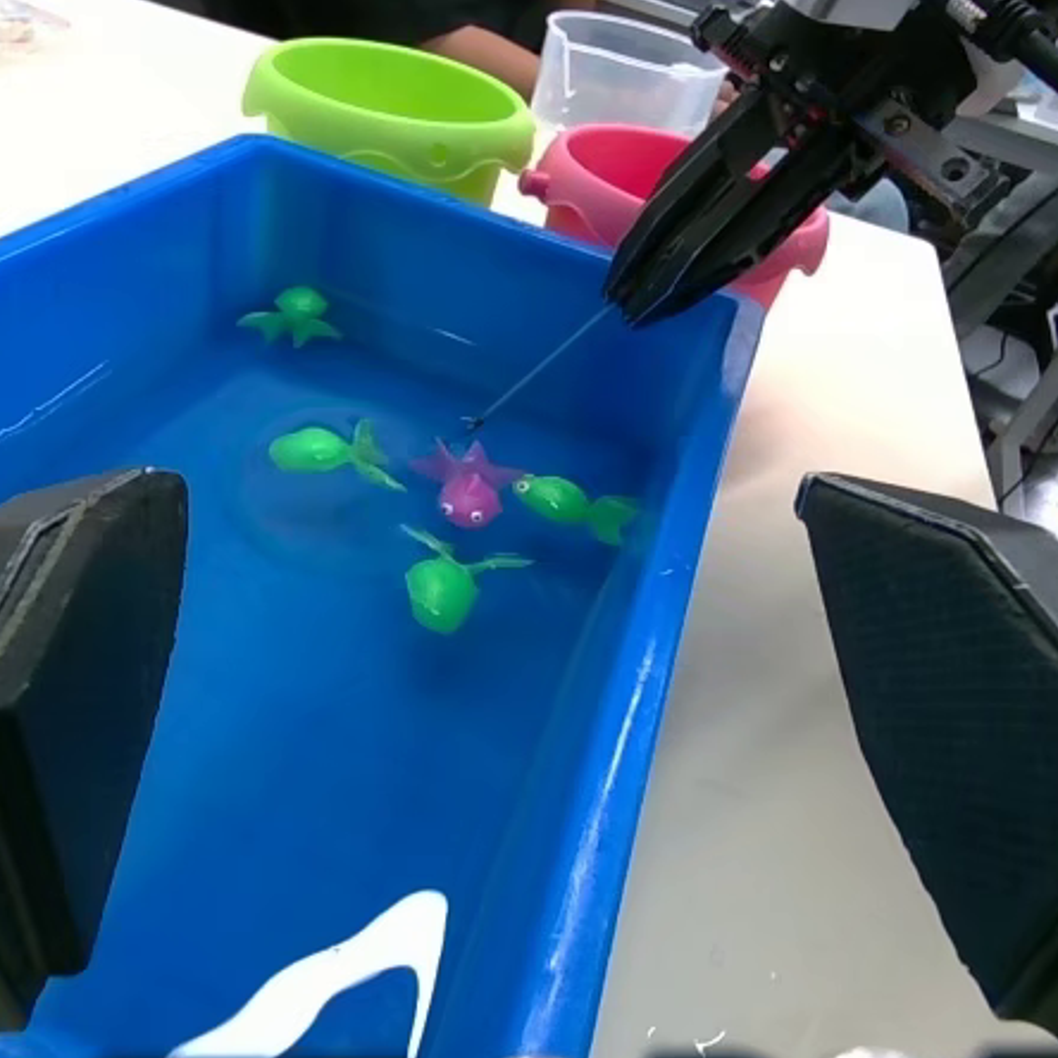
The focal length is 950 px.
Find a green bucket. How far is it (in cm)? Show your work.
Position in the image: (458, 139)
Edge pixels: (259, 63), (530, 154)
Span in pixels = √((530 - 259)² + (154 - 63)²) = 286 px
Actual span ≈ 10.9 cm
Distance from the camera = focal length · actual span / span in pixels = 950 · 10.9 / 286 = 36.2 cm
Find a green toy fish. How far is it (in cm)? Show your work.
Position in the image: (299, 306)
Edge pixels: (244, 327), (324, 311)
Span in pixels = √((324 - 244)² + (327 - 311)²) = 82 px
Actual span ≈ 3.1 cm
Distance from the camera = focal length · actual span / span in pixels = 950 · 3.1 / 82 = 35.9 cm
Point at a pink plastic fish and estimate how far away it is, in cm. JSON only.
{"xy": [470, 480], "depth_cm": 29.7}
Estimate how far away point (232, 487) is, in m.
0.284
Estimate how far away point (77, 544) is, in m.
0.070
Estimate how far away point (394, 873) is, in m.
0.193
